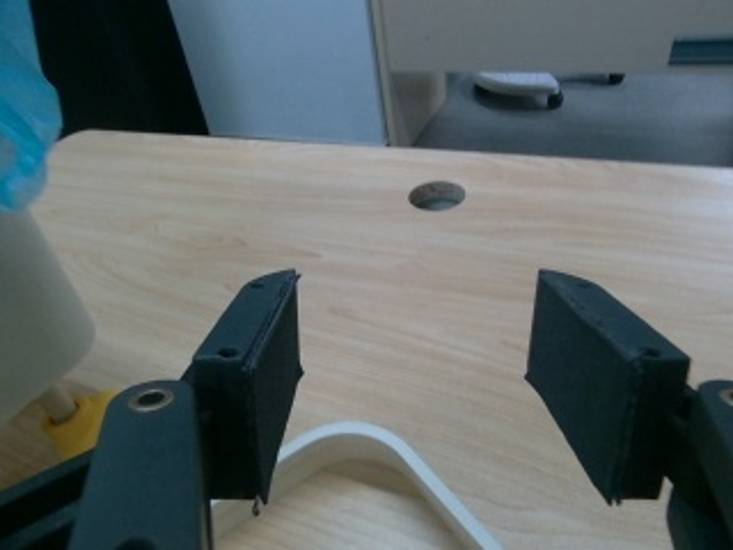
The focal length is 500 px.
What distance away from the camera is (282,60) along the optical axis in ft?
5.381

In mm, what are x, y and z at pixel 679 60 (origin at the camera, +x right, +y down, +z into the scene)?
(766, -525, 1196)

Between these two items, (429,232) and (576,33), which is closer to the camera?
(429,232)

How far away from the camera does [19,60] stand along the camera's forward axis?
137 mm

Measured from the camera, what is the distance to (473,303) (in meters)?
0.326

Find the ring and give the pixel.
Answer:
(372,452)

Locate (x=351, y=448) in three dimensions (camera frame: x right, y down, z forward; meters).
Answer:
(-0.007, 0.085, 0.243)

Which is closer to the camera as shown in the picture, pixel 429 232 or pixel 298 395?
pixel 298 395

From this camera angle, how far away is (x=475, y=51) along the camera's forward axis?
1400 millimetres

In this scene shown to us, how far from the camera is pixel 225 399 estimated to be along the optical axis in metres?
0.072

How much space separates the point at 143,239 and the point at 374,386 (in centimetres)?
27.6

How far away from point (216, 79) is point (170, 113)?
0.264 meters

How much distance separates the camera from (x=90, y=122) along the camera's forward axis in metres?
1.565

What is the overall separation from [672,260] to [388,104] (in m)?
1.390

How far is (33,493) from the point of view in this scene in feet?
0.205

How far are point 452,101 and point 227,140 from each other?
1628 millimetres

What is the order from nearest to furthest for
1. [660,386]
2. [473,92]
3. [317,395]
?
1. [660,386]
2. [317,395]
3. [473,92]

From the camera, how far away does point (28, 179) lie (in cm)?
13.7
